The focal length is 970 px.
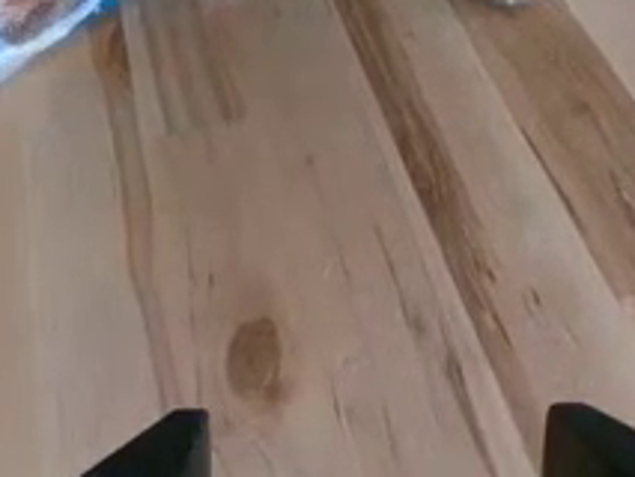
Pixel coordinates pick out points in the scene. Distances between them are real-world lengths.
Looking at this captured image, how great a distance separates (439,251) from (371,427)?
0.223 ft

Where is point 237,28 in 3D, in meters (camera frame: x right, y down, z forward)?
(-0.033, -0.086, 0.401)

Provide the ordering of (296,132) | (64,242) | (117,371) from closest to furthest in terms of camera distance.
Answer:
(117,371)
(64,242)
(296,132)

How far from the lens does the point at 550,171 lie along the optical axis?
329 mm

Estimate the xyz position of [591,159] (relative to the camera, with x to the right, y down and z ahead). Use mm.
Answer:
(93, -27, 332)

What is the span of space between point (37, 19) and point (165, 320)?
0.183 m

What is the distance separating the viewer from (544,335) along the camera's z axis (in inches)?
11.19

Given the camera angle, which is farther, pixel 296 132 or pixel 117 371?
pixel 296 132

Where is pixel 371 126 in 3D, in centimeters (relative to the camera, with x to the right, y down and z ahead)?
(1.9, -4.0, 35.2)

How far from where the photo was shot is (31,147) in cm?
36.1

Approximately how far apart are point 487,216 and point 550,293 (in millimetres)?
37

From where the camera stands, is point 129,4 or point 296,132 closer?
point 296,132

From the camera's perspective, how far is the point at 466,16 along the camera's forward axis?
0.392m

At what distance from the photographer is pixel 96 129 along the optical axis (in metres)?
0.364

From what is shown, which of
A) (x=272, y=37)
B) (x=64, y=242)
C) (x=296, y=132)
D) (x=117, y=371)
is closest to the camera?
(x=117, y=371)

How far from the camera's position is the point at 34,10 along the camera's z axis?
422 millimetres

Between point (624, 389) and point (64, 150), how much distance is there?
214 millimetres

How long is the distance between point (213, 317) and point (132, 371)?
30 mm

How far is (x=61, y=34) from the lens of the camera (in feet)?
1.328

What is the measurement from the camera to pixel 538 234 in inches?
12.24

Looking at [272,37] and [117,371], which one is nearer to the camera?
[117,371]

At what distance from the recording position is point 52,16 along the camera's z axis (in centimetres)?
41.3

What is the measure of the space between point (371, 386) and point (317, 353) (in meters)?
0.020
